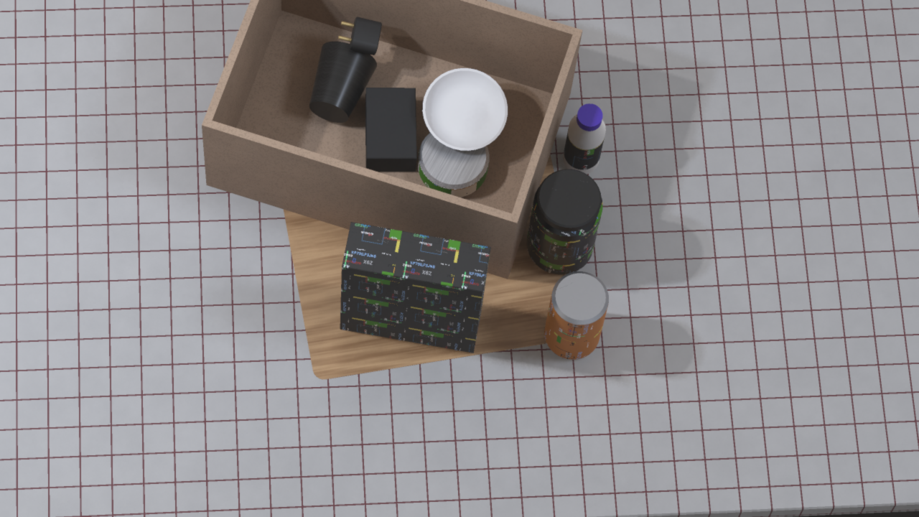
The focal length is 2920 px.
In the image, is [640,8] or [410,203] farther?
[640,8]

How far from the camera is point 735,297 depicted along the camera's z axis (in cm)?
348.8

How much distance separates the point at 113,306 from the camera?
3446mm

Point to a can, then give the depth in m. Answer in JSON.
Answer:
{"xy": [576, 315], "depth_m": 3.338}

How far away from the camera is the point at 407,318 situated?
3.378 meters

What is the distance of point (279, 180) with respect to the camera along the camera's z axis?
11.250 ft

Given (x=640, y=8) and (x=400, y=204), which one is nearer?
(x=400, y=204)

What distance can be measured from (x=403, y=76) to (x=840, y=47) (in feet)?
1.788

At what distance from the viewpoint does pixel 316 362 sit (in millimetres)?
3431

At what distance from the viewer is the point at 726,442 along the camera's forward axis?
3.418 m

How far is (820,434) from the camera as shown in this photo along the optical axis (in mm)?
3427

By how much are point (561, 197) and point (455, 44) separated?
11.05 inches

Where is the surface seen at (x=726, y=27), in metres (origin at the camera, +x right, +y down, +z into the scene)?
(0.332, -0.287, 3.627)

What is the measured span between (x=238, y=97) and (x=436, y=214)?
0.298m

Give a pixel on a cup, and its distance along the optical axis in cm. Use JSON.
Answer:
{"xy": [339, 81], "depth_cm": 349.8}

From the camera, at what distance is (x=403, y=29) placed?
3.547 meters

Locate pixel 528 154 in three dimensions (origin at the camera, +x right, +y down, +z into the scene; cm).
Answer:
(8.3, -12.7, 354.4)

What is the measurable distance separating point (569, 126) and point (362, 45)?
266 millimetres

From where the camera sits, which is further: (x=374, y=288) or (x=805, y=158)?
(x=805, y=158)
